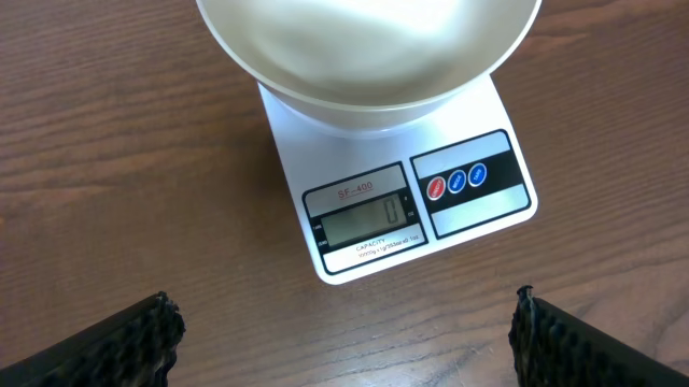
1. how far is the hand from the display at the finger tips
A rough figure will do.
13 centimetres
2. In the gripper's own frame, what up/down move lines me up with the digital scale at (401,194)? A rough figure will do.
3 centimetres down
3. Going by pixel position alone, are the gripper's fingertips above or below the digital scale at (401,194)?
below
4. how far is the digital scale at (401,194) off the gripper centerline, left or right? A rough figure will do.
3 centimetres to the right
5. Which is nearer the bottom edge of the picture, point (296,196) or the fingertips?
the fingertips
